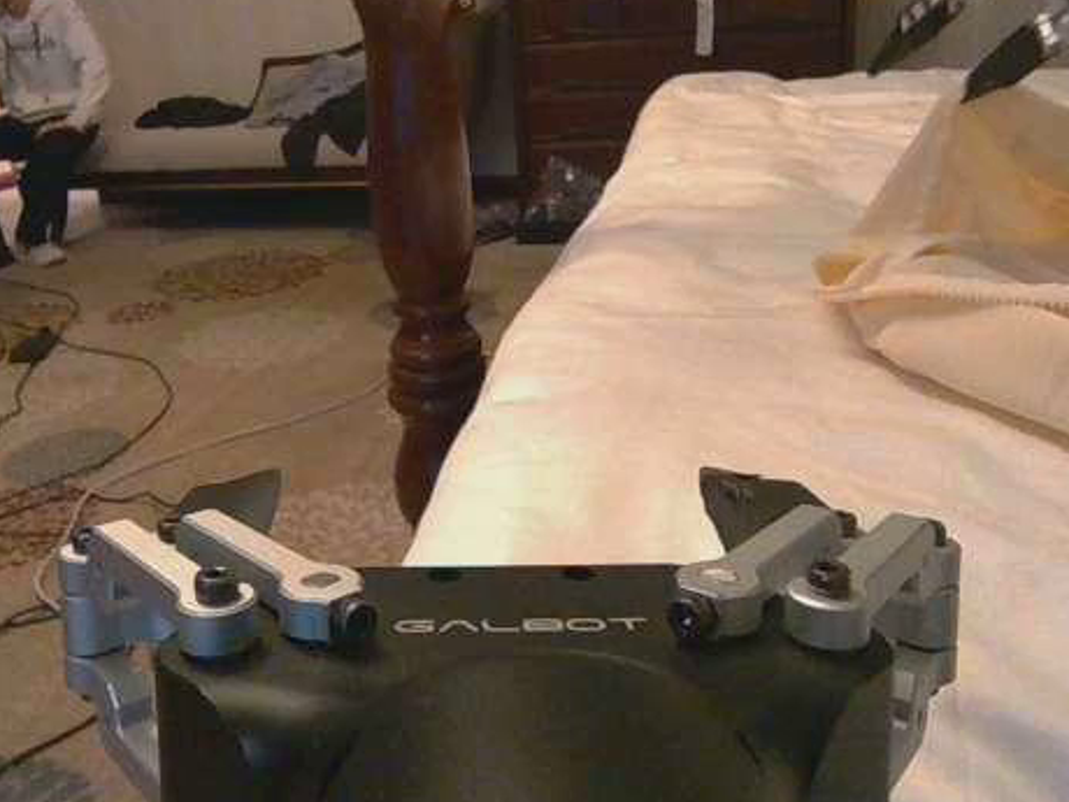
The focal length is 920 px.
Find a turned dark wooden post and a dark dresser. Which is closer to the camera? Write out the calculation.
Turned dark wooden post: pixel (410, 8), depth ~ 80.6 cm
Dark dresser: pixel (596, 38), depth ~ 326.0 cm
Comparison: 80.6 < 326.0
Answer: turned dark wooden post
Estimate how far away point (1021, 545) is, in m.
0.292
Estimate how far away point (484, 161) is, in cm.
396.2
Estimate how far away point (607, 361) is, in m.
0.459
